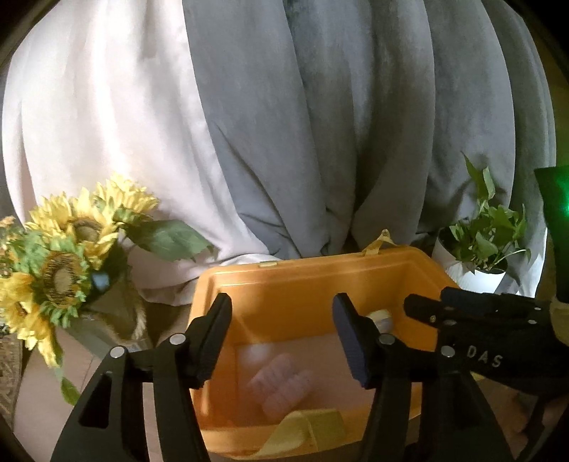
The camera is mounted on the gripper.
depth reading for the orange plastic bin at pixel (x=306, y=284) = 0.250 meters
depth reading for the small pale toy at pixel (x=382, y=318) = 0.269 meters
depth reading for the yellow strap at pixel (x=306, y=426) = 0.088 meters
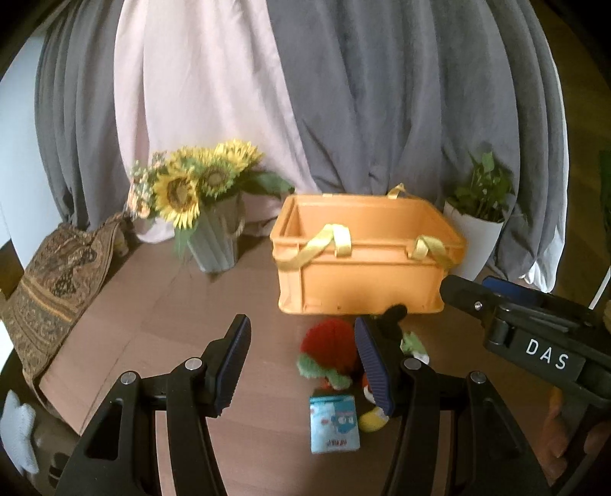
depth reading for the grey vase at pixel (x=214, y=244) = 0.440 meters
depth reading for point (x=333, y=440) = 0.188 meters
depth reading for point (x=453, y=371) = 0.261 meters
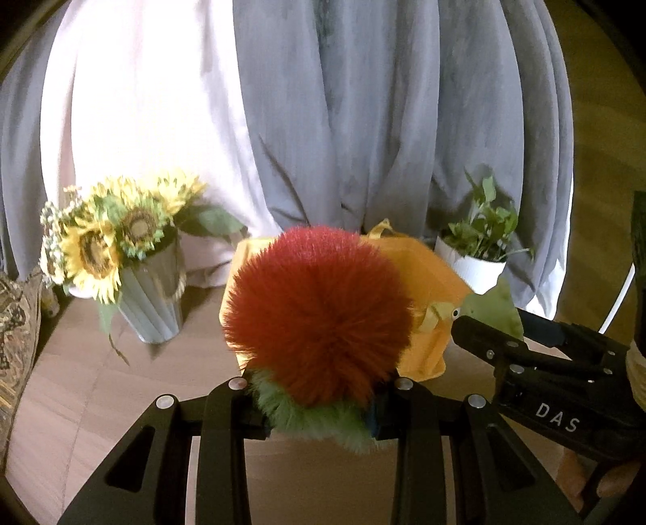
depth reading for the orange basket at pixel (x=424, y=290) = 0.354 meters
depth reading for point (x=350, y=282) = 0.082 meters
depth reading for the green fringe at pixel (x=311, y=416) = 0.070 meters
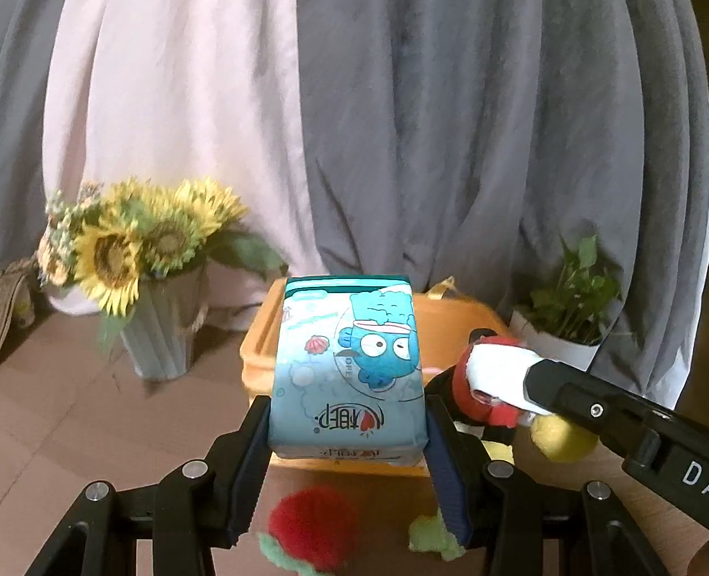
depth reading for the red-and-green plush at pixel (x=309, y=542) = 0.206 meters
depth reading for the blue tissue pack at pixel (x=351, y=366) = 0.109 meters
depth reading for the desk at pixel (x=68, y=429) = 0.295 meters
